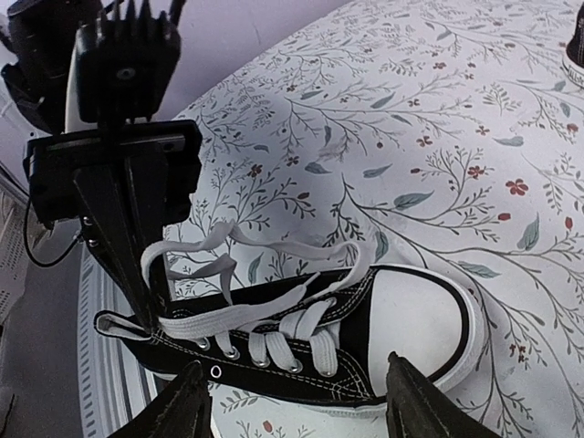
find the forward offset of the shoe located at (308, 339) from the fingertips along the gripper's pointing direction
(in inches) Approximately 1.7 in.
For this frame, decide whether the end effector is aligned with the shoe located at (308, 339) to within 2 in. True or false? True.
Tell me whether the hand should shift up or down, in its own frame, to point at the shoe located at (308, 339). Down.
